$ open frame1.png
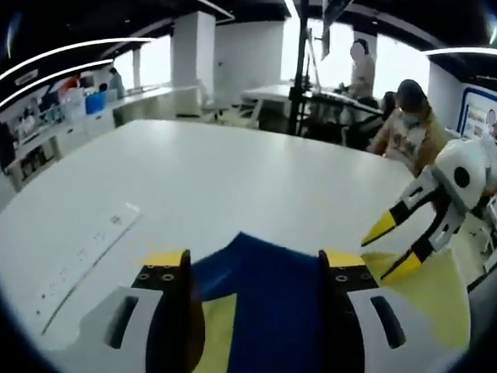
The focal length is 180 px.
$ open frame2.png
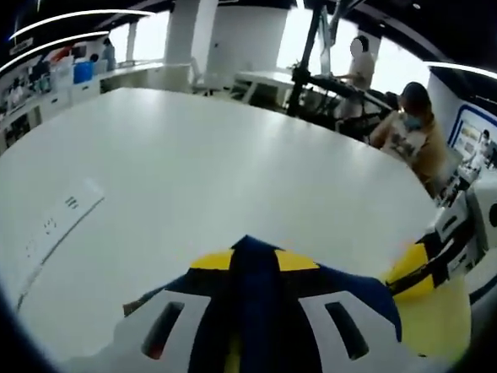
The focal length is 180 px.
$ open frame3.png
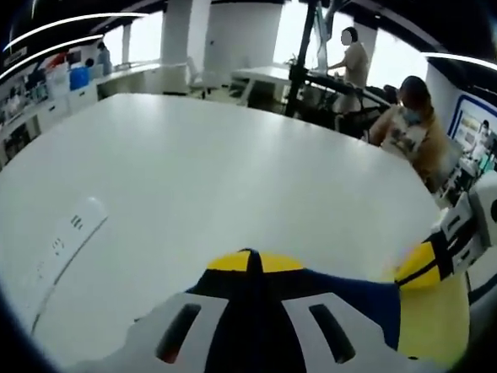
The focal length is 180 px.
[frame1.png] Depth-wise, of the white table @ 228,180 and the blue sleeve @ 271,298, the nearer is the blue sleeve.
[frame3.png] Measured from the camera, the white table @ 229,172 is 23.7 centimeters away.
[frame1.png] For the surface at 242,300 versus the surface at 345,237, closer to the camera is the surface at 242,300.
